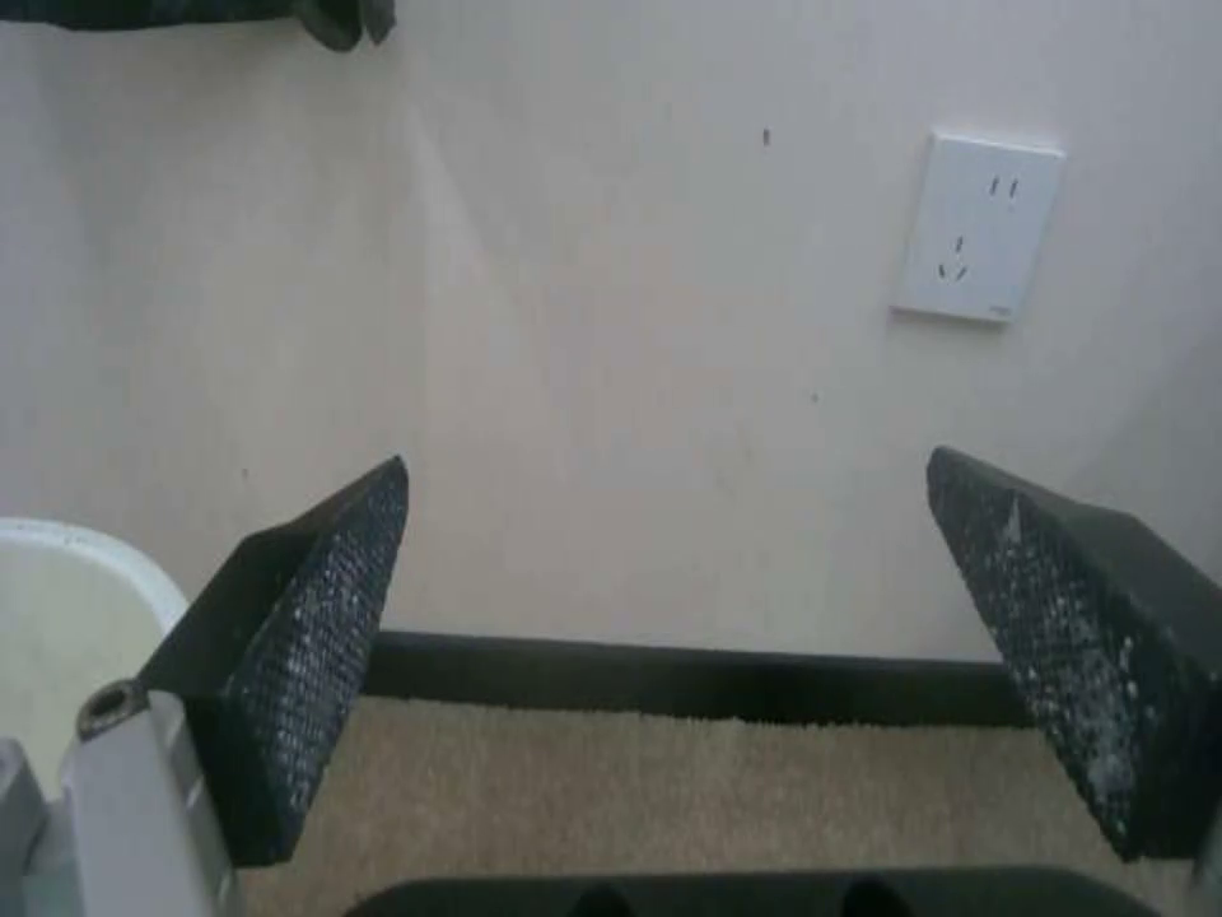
Query: Width of the white wall socket please.
(a) 3.5 inches
(b) 6.5 inches
(c) 1.8 inches
Result: a
Query: Quick one: depth of the white wall socket?
(a) 16.0 inches
(b) 9.4 inches
Result: a
